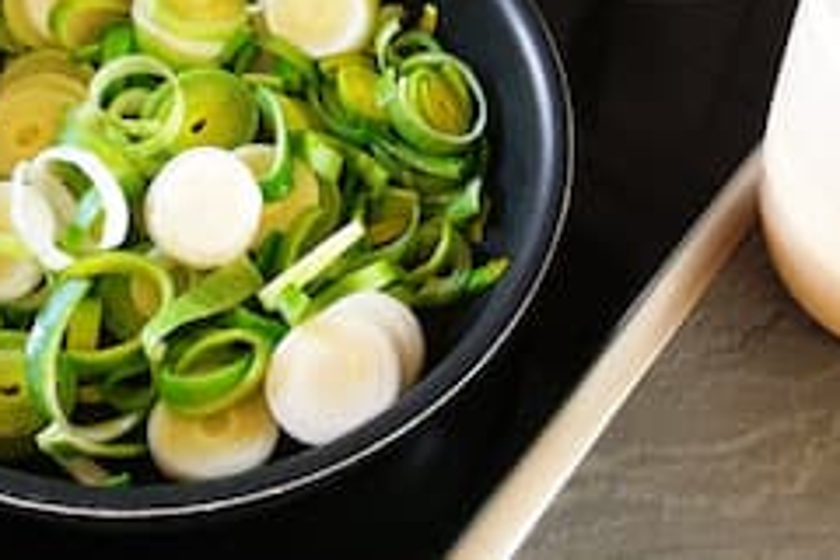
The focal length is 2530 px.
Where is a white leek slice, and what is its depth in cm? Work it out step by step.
Pixel: (330, 376)
Edge pixels: (274, 414), (390, 341)
Size in pixels = √((390 - 274)² + (414 - 341)²) = 137 px
True size ≈ 3.9 cm
Distance from the camera = focal length · true size / size in pixels = 2530 · 3.9 / 137 = 72.0 cm
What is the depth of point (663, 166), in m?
0.814
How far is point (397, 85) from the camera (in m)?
0.788
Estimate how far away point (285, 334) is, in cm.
73.9
